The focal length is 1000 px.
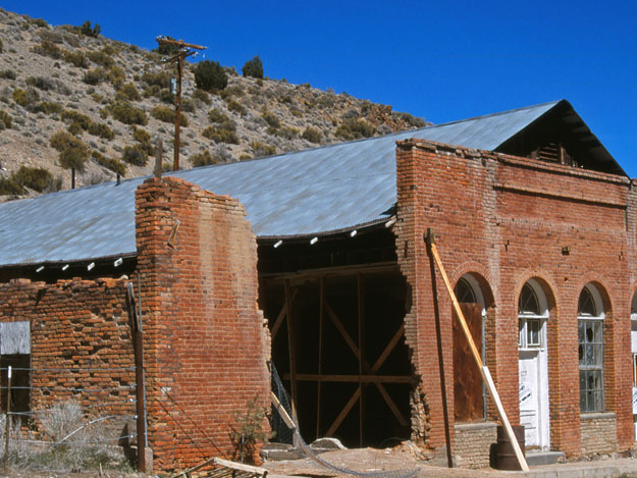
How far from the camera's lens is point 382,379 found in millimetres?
18566

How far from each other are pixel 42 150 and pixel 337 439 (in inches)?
1222

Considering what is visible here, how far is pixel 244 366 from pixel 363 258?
16.1 feet

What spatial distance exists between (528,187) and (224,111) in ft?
143

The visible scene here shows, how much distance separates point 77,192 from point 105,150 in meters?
22.6

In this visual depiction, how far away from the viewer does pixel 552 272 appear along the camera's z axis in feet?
64.6

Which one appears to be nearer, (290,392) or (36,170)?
(290,392)

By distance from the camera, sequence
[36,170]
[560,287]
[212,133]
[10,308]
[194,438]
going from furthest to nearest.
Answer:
[212,133], [36,170], [560,287], [10,308], [194,438]

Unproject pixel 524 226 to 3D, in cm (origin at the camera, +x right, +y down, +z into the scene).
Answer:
(395, -23, 1922)

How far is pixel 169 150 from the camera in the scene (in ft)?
165

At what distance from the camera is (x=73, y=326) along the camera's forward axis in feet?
50.3

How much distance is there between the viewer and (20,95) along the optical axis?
5082 cm

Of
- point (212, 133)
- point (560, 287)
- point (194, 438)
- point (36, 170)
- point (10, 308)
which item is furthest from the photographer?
point (212, 133)

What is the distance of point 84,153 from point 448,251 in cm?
3132

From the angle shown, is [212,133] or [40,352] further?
[212,133]

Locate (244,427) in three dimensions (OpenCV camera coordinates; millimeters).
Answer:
(-1087, 2754, 14547)

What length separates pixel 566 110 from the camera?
21.0m

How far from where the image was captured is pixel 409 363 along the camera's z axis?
19.7 m

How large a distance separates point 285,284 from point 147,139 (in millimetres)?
32403

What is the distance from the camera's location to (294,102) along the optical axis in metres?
68.0

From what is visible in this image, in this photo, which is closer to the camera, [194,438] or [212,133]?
[194,438]

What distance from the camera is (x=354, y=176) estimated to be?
20850mm

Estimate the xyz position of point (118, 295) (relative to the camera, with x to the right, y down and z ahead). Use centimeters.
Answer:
(-292, 82, 1460)
